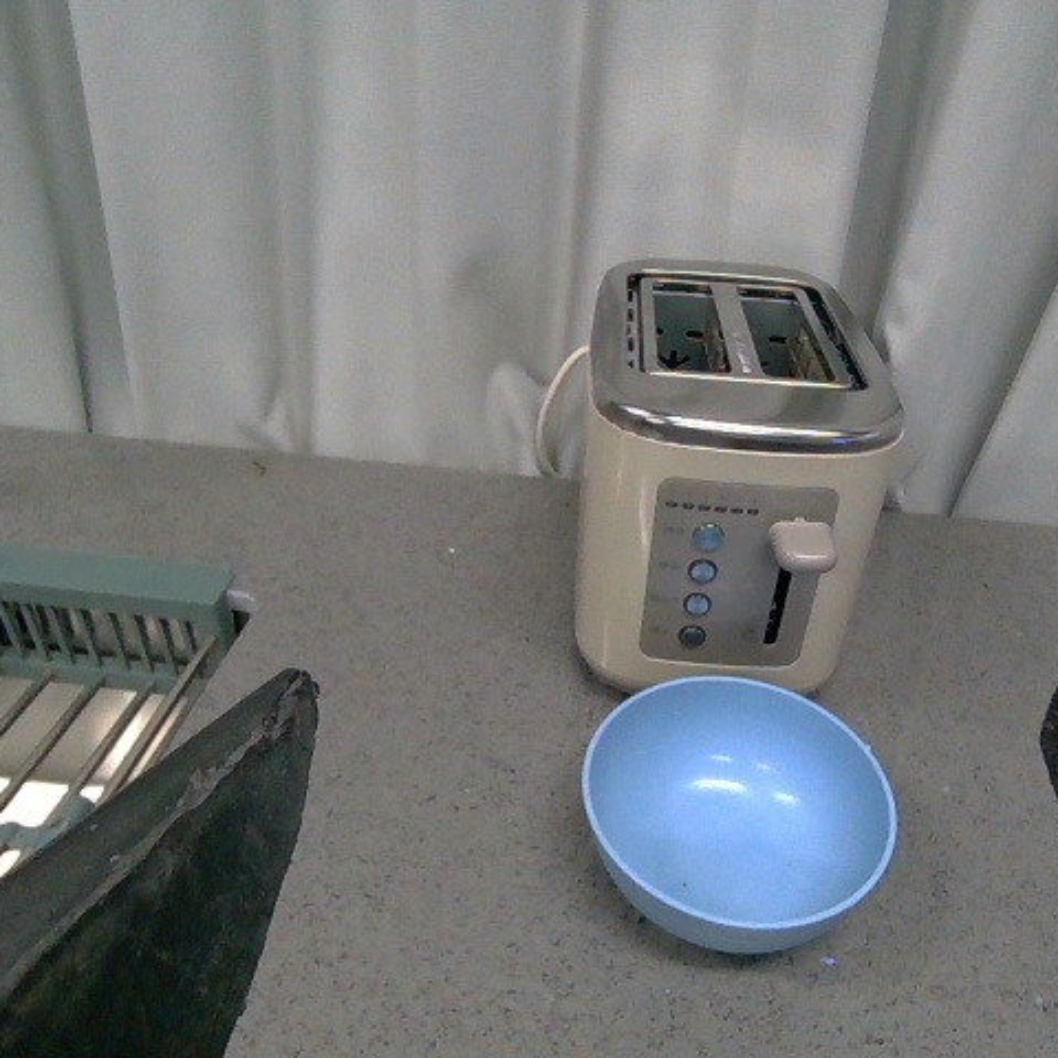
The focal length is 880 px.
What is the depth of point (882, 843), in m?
0.37
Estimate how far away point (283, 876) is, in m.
0.09
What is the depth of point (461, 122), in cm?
54.6
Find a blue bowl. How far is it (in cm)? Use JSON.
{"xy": [739, 810], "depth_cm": 43.4}
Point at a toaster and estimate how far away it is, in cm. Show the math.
Position in the image: (746, 417)
Opposite edges: (582, 470), (885, 489)
Size in the image = √((885 − 582)² + (489 − 470)²) = 304 px
True size ≈ 14.5 cm
Depth = focal length × true size ÷ size in the image = 880 × 14.5 ÷ 304 = 42.0 cm
